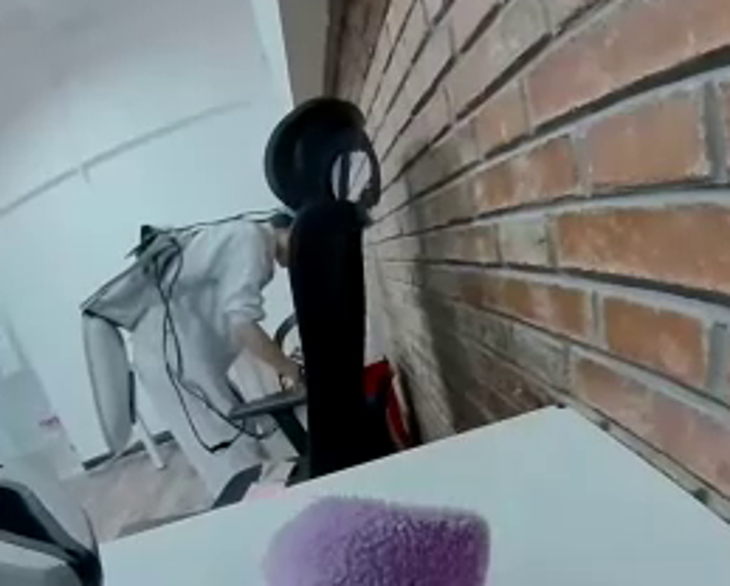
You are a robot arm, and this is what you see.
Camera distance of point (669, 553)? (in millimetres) approx. 173 millimetres
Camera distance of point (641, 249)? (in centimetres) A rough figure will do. approx. 25 centimetres
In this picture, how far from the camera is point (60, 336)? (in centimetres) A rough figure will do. approx. 302 centimetres
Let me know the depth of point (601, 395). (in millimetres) approx. 321 millimetres
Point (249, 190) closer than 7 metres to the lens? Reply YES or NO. YES
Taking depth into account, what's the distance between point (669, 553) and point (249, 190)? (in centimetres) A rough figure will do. approx. 325 centimetres
